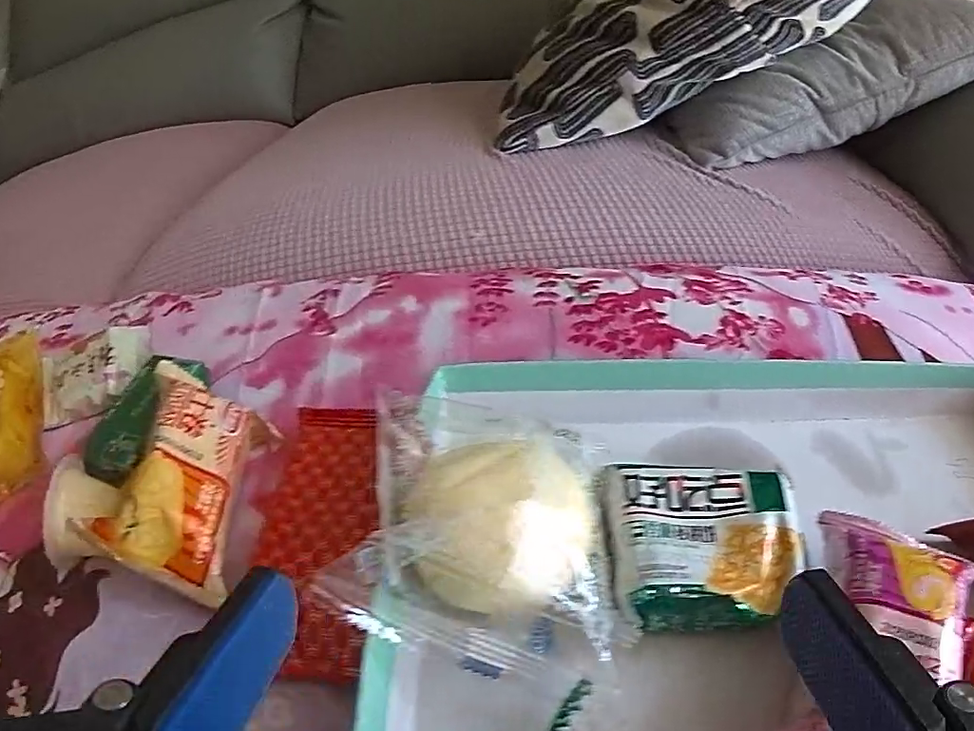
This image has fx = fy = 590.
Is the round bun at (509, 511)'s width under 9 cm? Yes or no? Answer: Yes.
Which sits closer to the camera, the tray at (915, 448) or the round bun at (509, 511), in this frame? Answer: The round bun is closer to the camera.
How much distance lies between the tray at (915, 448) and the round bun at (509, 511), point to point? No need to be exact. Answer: About 19 cm.
